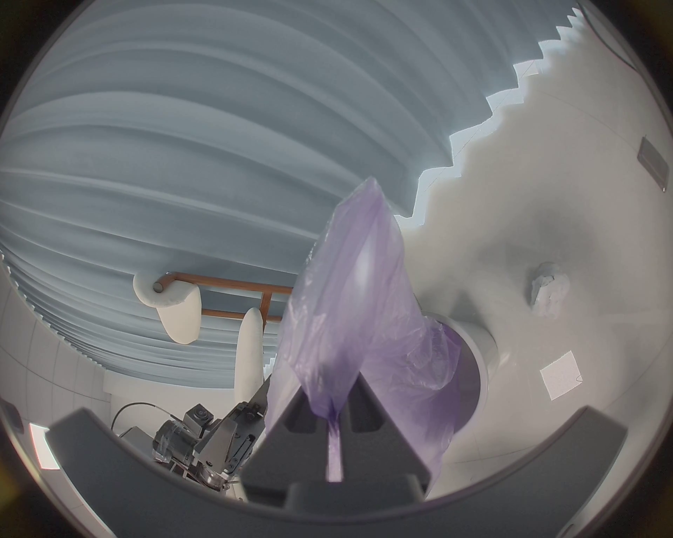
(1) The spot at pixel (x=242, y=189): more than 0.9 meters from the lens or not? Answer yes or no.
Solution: no
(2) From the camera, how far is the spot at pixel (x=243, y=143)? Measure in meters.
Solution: 0.322 meters
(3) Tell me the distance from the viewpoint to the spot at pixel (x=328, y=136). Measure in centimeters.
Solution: 35.6 centimeters
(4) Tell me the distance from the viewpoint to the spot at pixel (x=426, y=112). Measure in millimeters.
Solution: 318 millimeters
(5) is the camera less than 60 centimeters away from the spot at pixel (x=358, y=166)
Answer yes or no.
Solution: yes
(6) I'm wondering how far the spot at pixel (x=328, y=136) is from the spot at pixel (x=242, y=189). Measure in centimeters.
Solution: 24.2 centimeters
